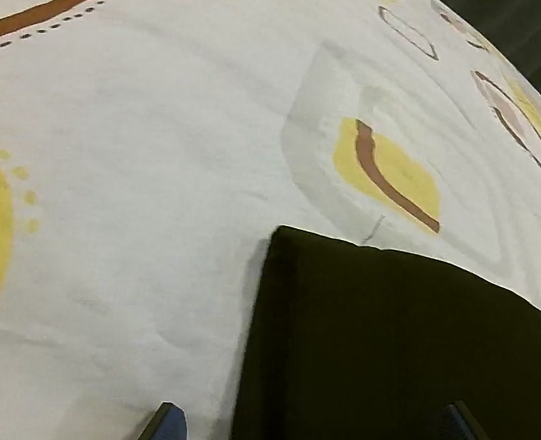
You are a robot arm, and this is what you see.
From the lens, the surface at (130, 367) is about 10.5 cm away.
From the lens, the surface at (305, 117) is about 23.2 cm away.
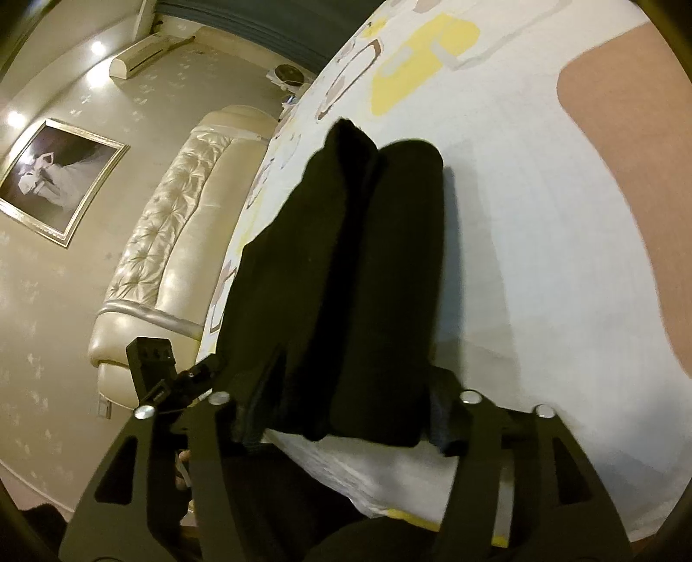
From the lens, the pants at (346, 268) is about 13.0 cm away.
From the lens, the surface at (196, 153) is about 137.4 cm away.
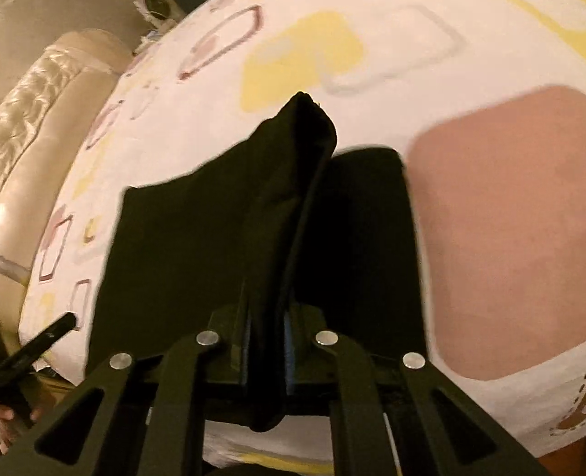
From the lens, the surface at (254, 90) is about 34.1 cm away.
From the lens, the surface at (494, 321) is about 12.3 cm away.
